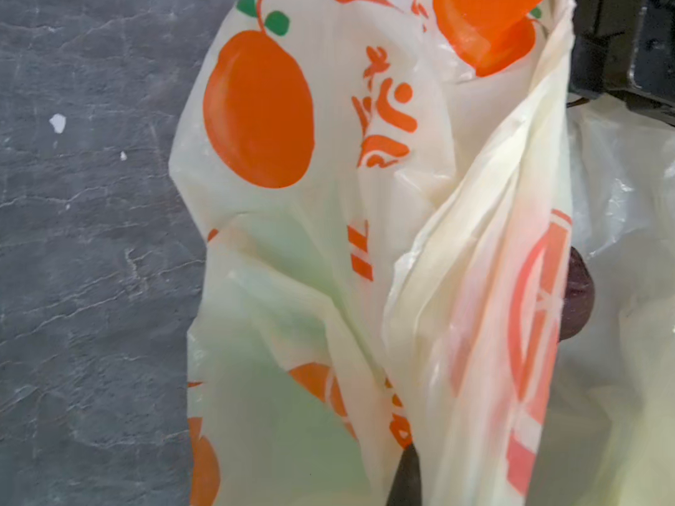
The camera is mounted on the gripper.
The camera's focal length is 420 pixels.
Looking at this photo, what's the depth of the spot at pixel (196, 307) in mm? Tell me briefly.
Around 214 mm.
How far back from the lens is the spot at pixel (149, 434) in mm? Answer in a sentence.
It's about 196 mm away.
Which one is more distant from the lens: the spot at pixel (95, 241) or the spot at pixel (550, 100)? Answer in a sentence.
My answer is the spot at pixel (95, 241).
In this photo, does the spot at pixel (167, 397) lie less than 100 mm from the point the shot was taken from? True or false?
false
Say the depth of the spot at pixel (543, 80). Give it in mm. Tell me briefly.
76 mm.
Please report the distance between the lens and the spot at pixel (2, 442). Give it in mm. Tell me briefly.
About 194 mm.
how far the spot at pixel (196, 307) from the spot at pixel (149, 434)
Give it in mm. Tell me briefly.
About 51 mm apart.
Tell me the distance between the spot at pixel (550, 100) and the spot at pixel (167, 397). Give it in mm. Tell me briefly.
Best guess: 188 mm.
